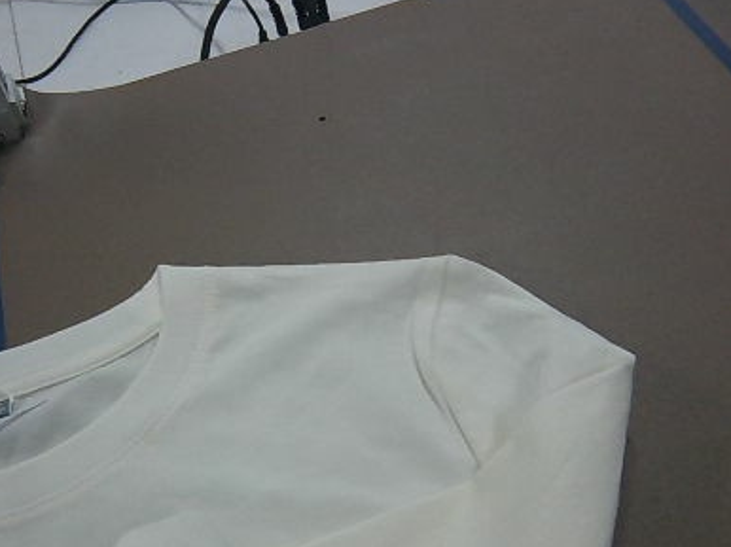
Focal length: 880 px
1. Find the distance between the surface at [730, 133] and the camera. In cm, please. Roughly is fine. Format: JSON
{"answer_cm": 45}
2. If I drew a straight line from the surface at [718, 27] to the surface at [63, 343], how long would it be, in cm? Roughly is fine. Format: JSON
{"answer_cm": 39}
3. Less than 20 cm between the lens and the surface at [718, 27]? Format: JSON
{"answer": false}
